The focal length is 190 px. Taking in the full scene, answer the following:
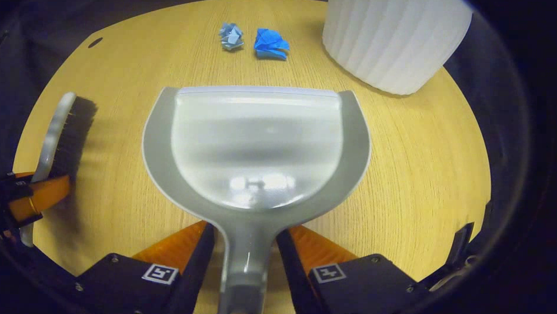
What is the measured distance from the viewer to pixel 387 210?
0.580 feet

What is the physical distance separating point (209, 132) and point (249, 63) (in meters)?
0.135

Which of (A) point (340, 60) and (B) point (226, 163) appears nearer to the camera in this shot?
(B) point (226, 163)

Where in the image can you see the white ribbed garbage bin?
[392,14]

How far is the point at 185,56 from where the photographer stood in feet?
0.724

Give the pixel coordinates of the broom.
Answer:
(66, 135)

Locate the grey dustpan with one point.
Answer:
(257, 144)

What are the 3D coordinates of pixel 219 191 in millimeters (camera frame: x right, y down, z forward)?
(-51, 35, 156)

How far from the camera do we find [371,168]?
0.191m

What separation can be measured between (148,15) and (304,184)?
23.60 inches

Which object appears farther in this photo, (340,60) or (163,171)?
(340,60)

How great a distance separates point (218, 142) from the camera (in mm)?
166

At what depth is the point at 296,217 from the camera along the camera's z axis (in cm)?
14.1

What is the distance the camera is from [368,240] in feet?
0.540

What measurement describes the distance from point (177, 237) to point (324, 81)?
0.822 ft

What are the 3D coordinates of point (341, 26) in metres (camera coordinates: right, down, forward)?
(0.090, -0.180, 0.173)

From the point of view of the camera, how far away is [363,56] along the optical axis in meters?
0.187

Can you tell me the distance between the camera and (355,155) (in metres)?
0.166

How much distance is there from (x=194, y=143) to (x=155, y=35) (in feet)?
1.021
